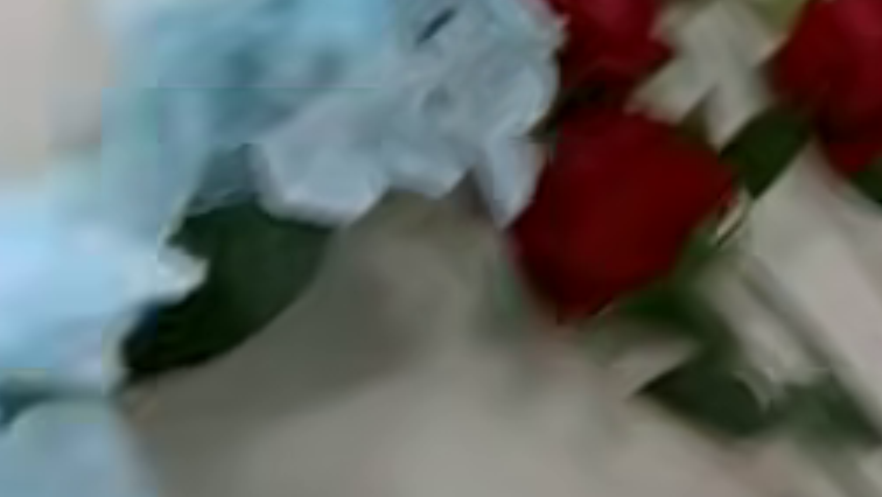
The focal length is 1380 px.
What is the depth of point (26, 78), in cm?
45.8
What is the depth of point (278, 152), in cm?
38.5
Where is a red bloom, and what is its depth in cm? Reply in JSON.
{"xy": [855, 68], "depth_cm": 61.1}
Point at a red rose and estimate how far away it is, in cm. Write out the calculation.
Location: (610, 208)
Edges: (533, 290), (676, 131)
Size in the image = √((676 - 533)² + (290 - 131)²) = 214 px
Actual size ≈ 7.7 cm
Depth = focal length × actual size / size in the image = 1380 × 7.7 / 214 = 49.7 cm
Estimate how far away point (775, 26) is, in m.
0.679
